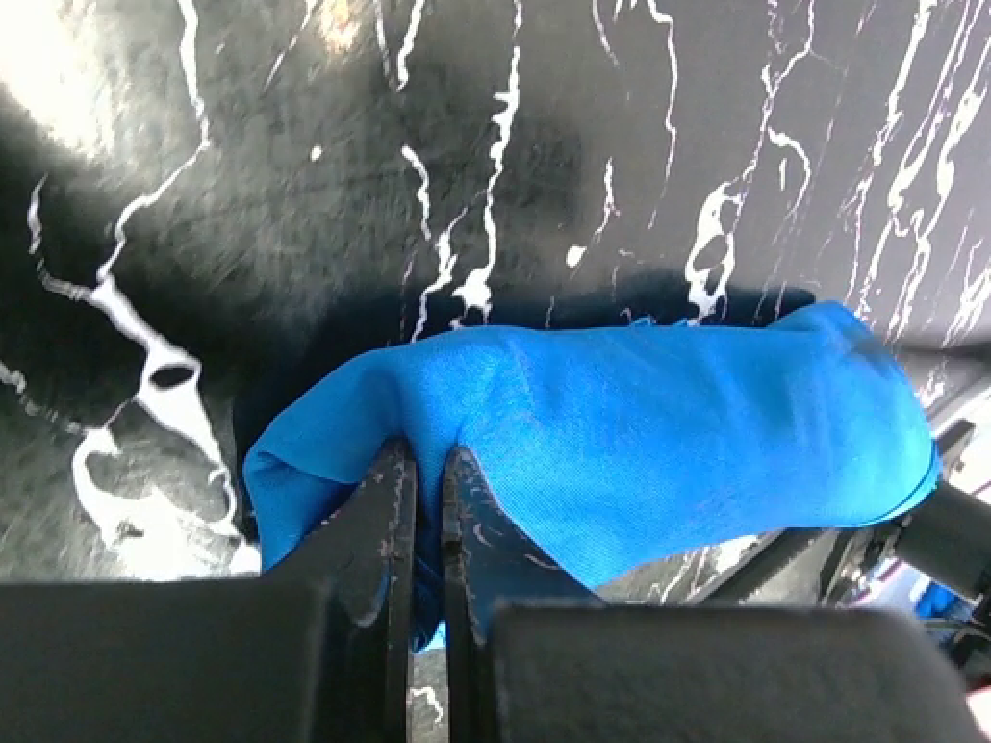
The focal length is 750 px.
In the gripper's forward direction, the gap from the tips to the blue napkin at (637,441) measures 0.6 inches.
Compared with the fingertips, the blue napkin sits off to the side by 1.8 inches to the right.
